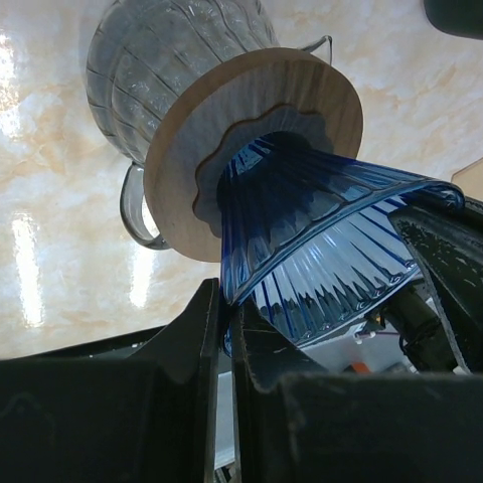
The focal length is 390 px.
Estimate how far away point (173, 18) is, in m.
0.178
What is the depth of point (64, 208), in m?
0.264
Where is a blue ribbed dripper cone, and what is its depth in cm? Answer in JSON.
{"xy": [331, 257], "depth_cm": 17.6}
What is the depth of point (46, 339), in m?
0.348
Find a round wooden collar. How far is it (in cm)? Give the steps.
Location: (267, 91)
Opposite edges: (151, 213), (336, 71)
Apparent size = sqrt((336 - 151)^2 + (213 - 71)^2) = 233 px
True size ≈ 8.6 cm
Distance = focal length * true size / apparent size = 390 * 8.6 / 233 = 14.4 cm
